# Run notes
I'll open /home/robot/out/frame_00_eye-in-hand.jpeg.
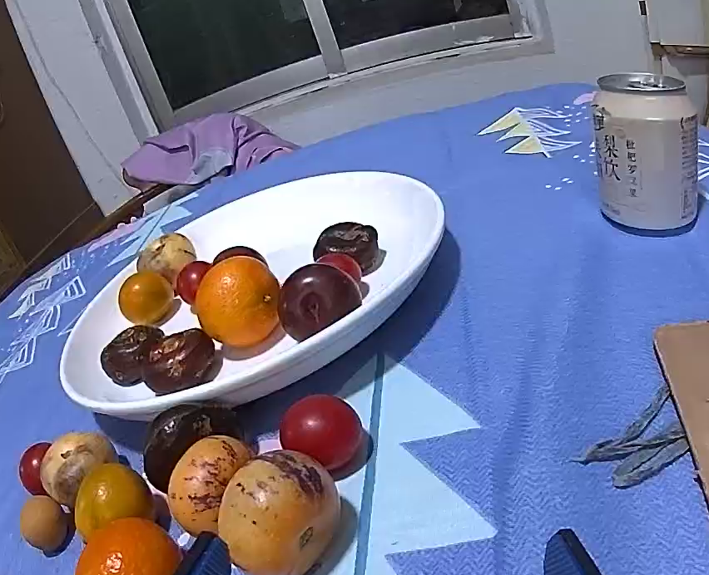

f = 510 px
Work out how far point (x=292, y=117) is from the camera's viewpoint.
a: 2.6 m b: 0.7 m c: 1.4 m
c

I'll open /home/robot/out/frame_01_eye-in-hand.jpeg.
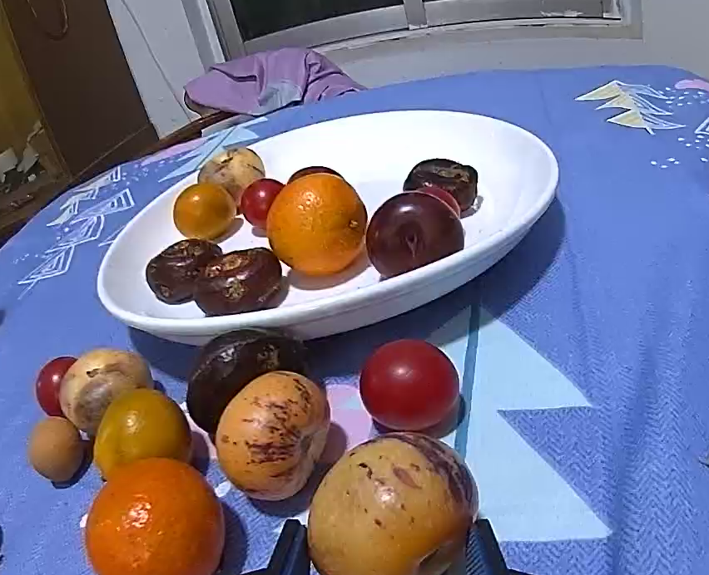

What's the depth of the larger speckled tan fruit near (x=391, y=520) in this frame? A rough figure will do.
0.1 m

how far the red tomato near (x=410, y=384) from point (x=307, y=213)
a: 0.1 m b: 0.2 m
a

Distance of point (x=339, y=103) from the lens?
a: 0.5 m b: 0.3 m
a

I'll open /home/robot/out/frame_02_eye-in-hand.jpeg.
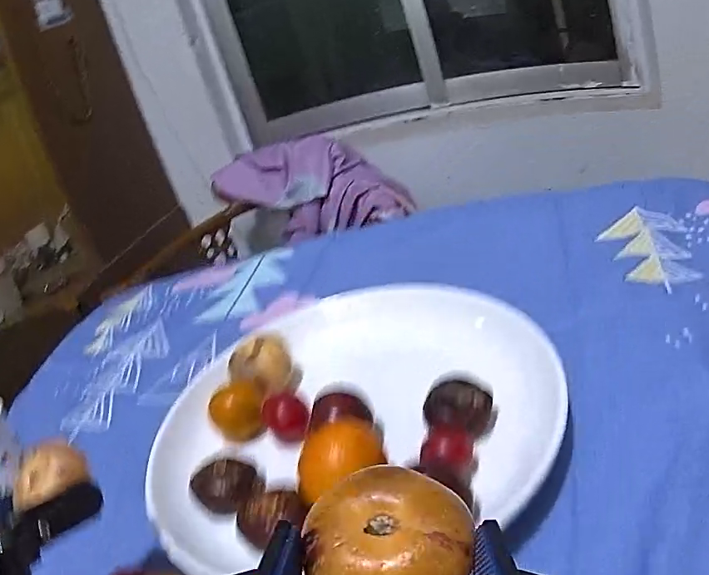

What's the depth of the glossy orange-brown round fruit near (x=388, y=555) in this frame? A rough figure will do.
0.1 m

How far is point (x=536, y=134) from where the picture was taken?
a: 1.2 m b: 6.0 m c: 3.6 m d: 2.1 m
a

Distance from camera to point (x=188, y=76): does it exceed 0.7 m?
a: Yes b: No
a

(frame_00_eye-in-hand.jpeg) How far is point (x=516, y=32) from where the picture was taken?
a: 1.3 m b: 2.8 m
a

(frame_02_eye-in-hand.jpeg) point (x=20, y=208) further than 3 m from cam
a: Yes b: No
b

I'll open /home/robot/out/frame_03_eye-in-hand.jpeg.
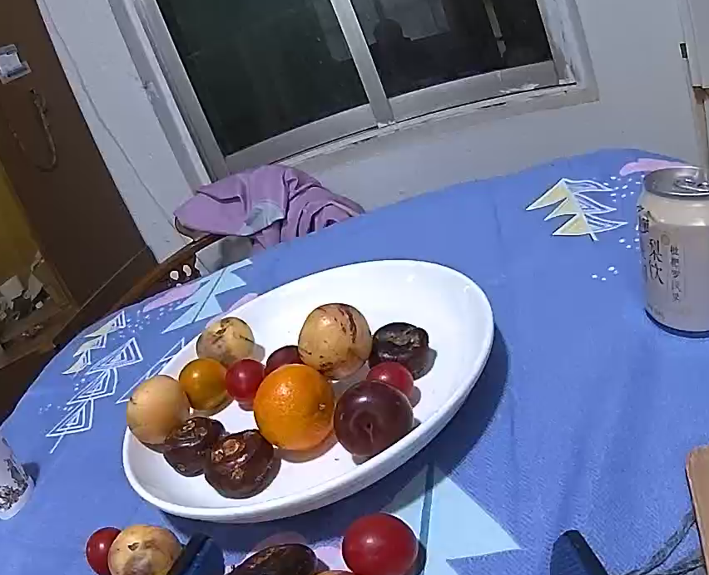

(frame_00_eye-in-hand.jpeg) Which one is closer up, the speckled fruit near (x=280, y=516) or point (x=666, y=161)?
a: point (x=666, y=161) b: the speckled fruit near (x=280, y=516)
b

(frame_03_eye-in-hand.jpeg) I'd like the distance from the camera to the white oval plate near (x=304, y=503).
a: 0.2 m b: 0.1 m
a

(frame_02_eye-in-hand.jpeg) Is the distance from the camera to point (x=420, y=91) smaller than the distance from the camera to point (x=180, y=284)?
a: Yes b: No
b

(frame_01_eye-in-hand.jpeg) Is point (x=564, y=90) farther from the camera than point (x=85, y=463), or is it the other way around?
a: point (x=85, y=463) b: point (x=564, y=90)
b

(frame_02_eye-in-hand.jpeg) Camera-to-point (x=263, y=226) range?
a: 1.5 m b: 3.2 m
a

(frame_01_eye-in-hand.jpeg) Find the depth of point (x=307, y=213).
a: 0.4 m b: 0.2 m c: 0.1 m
b

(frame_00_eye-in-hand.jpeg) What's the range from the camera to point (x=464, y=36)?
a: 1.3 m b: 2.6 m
a

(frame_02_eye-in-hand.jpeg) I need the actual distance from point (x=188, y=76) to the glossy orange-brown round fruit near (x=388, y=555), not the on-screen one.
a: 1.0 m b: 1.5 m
b

